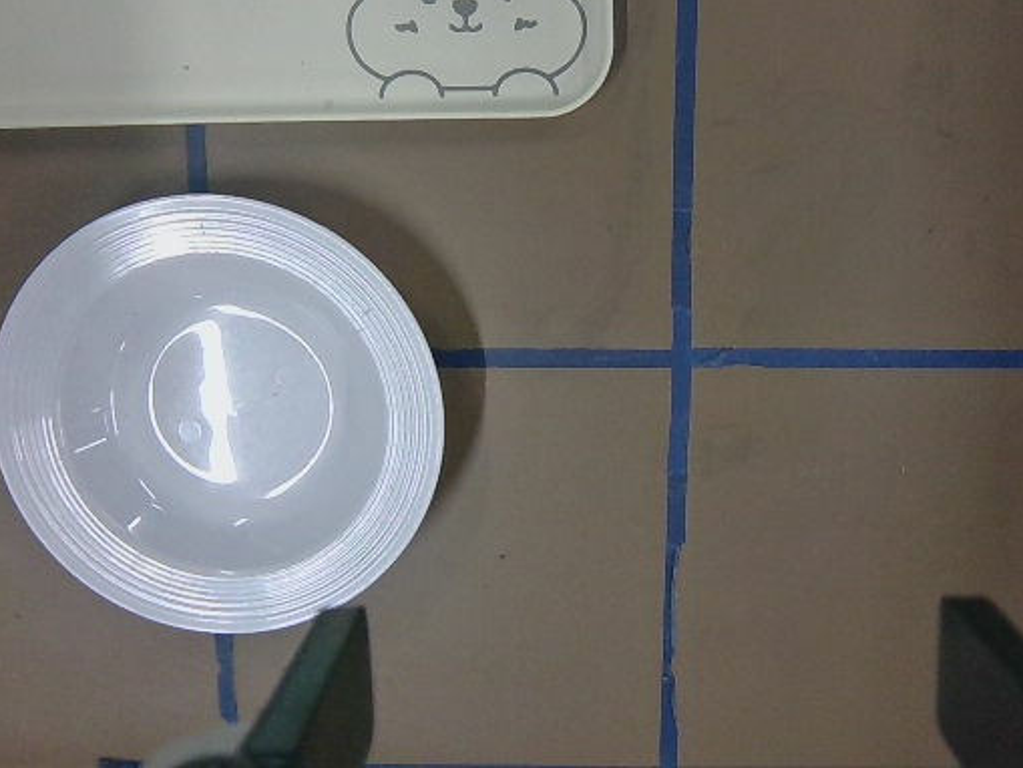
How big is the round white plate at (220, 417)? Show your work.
True span ≈ 22.5 cm
Opposite edges: (54, 251), (379, 576)
Apparent span = √((379 - 54)² + (576 - 251)²) = 460 px
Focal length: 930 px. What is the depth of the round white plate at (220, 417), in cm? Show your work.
Depth = focal length · true span / apparent span = 930 · 22.5 / 460 = 45.5 cm
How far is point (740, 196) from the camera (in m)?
0.467
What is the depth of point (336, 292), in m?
0.448
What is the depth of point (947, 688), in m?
0.144
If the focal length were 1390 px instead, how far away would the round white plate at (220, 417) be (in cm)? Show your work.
Depth = focal length · true span / apparent span = 1390 · 22.5 / 460 = 68.0 cm
